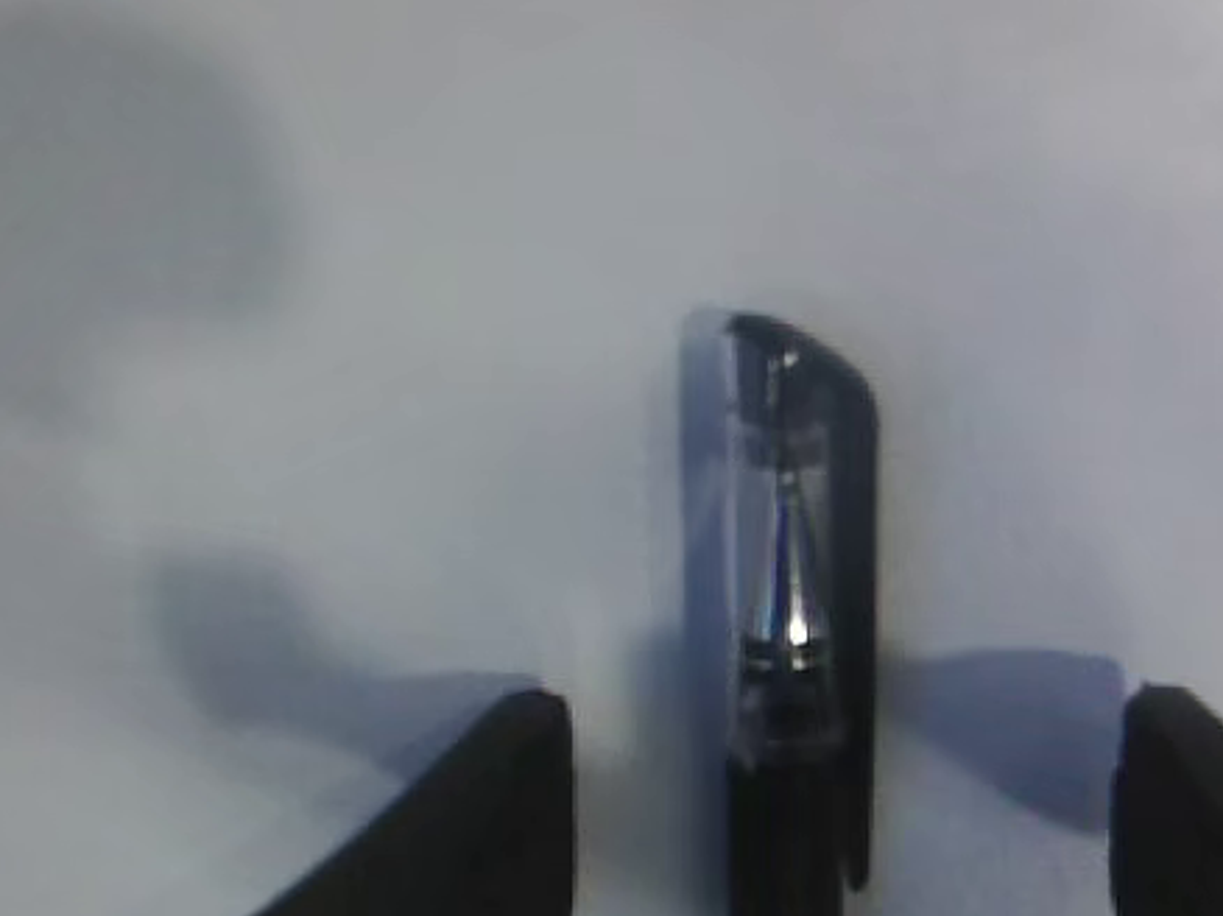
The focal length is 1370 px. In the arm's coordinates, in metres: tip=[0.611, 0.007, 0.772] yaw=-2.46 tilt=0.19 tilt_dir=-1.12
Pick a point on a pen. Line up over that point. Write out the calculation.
Pen: pixel (799, 403)
Spot straight below the gripper: (842, 787)
Error right in the image ~ -0.004 m
Error up in the image ~ 0.035 m
Image right, in the arm's axes = (cos(yaw), sin(yaw)) = (cos(-2.46), sin(-2.46)) = (-0.777, -0.630)
Image up, in the arm's axes = (-sin(yaw), cos(yaw)) = (0.630, -0.777)
Move = error right * image right + error up * image up = -0.004 * (-0.777, -0.630) + 0.035 * (0.630, -0.777) = (0.025, -0.025) m
Goal = tip + move = (0.611, 0.007) + (0.025, -0.025) = (0.636, -0.018) m
Distance to move = sqrt(0.025**2 + (-0.025)**2) = 0.035 m
Lined up already (within 0.02 m)? 0.035 >= 0.02, so no
